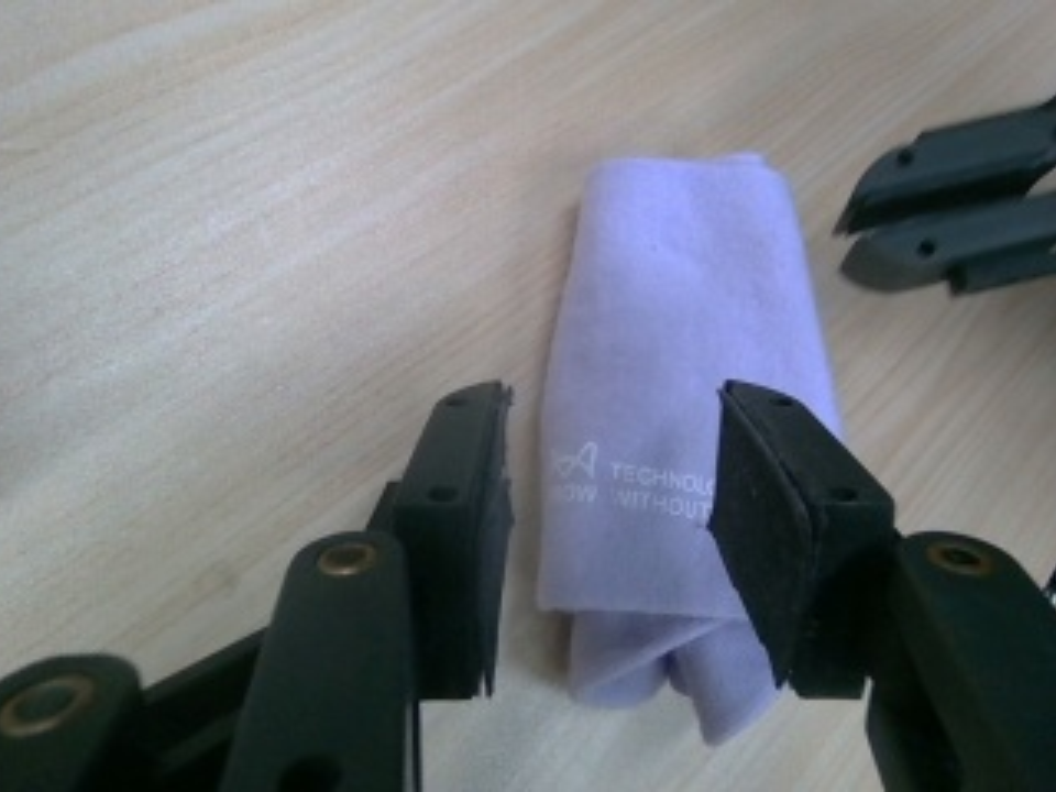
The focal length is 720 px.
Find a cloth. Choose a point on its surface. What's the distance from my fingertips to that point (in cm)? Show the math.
Where the fingertips would meet: at (606, 444), depth ≈ 11.4 cm
Cloth: at (681, 331), depth ≈ 13.2 cm
Ahead = object depth − fingertip depth = 13.2 − 11.4 = 1.8 cm
Right of the fingertips ≈ 1.5 cm
Down from the fingertips ≈ -1.9 cm
Straight-line distance = √(ahead² + right² + down²) = √(1.8² + 1.5² + (-1.9)²) = 3.0 cm
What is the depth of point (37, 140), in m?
0.109
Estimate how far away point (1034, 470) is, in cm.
21.7
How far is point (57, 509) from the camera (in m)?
0.105
